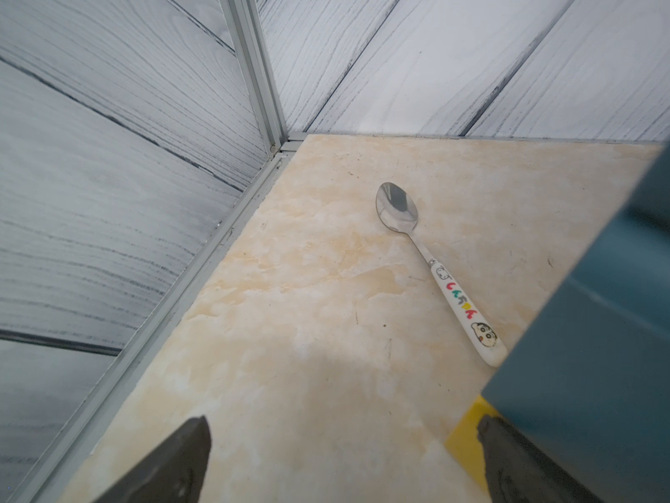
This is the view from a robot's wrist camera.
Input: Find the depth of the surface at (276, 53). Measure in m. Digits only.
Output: 0.373
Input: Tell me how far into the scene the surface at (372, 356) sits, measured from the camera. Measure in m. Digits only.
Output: 0.184
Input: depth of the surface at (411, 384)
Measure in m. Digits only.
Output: 0.171
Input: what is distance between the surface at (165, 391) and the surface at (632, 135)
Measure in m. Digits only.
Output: 0.527
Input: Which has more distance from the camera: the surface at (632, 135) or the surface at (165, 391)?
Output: surface at (632, 135)
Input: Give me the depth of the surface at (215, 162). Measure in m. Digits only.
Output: 0.344
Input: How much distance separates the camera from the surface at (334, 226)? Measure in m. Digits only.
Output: 0.270
